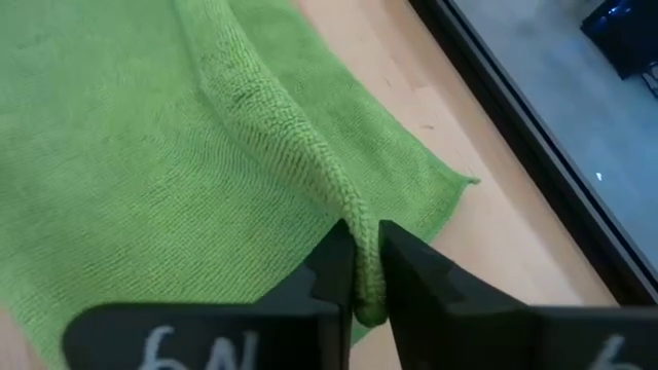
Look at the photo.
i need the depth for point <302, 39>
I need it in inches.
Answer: ~8.9 in.
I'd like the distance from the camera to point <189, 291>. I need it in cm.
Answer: ~14.6 cm.
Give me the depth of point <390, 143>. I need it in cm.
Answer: ~19.8 cm.
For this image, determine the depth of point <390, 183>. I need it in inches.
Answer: ~7.5 in.
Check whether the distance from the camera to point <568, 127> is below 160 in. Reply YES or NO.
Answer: YES.
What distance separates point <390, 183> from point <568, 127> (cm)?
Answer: ~211.2 cm.
